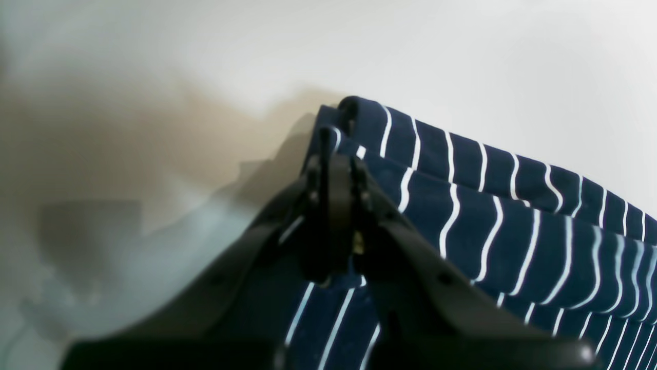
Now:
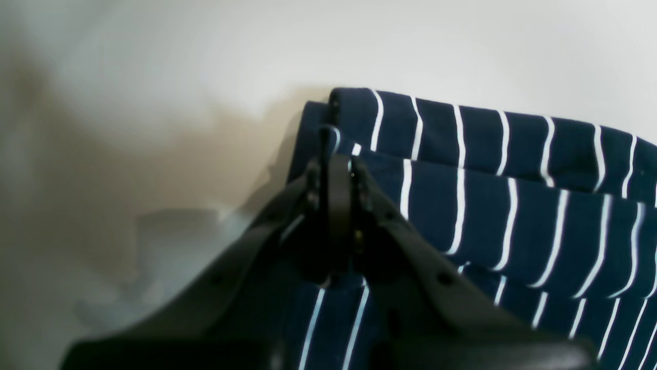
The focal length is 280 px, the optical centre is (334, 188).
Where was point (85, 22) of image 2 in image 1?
out of view
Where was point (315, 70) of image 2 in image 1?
[323, 77]
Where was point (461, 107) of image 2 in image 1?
[450, 133]
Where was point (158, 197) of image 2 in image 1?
[140, 181]
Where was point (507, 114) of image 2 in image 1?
[485, 146]
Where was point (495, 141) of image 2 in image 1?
[476, 165]
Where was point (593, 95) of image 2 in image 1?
[551, 137]
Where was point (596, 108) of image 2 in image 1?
[553, 149]
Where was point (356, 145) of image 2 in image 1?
[361, 147]
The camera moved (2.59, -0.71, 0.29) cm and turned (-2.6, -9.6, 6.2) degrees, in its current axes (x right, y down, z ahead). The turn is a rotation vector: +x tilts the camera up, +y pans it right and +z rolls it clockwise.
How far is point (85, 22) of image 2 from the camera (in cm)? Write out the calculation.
Same point in image 1: out of view, so can't triangulate
Estimated depth ≈ 17.0 cm
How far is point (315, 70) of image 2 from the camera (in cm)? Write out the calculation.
Same point in image 1: (323, 77)
Lens distortion: small
Without the rotation = (323, 77) rotated by (2.6, 9.6, -6.2) degrees = (357, 61)
Shift in x = 357 - 315 = 42 px
Pixels from centre = 357 - 334 = 23 px
Depth = (focal length · move right - pixels from centre · move ahead) / shift = (280 · 2.59 - 23 · 0.29) / 42 = (725.2 - 6.67) / 42 = 718.53 / 42 = 17.1 cm
